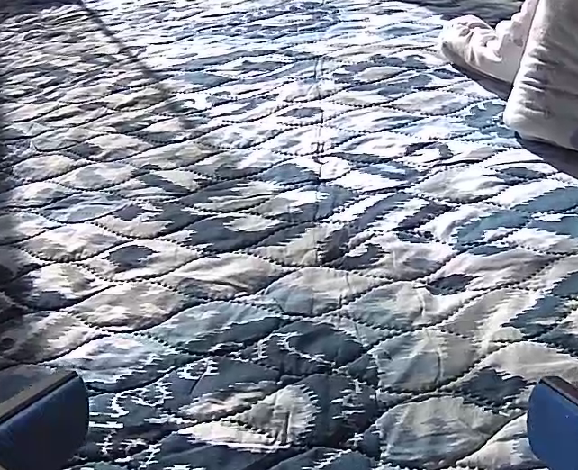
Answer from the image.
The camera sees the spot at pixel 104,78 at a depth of 678 mm.
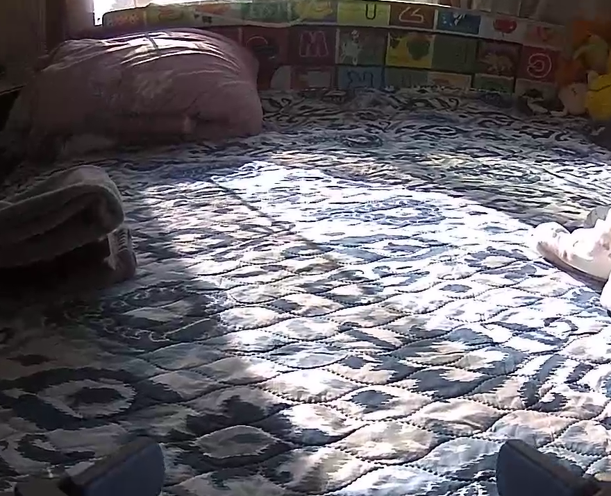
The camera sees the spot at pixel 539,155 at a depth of 1239 mm.
